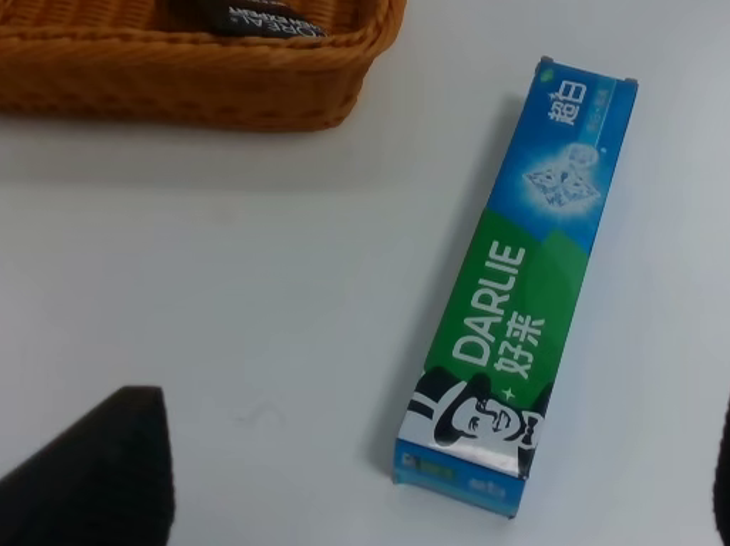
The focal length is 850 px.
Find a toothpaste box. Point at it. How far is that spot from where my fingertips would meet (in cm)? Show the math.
Where the fingertips would meet: pixel (457, 455), depth ≈ 12.0 cm
Toothpaste box: pixel (473, 425), depth ≈ 35.0 cm
Ahead = object depth − fingertip depth = 35.0 − 12.0 = 23.0 cm
Right of the fingertips ≈ 1.6 cm
Down from the fingertips ≈ 4.7 cm
Straight-line distance = √(ahead² + right² + down²) = √(23.0² + 1.6² + 4.7²) = 23.5 cm
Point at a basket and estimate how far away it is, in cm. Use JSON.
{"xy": [67, 41], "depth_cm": 41.6}
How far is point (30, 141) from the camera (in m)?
0.50
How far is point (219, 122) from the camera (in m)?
0.49
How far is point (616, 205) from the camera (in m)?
0.47
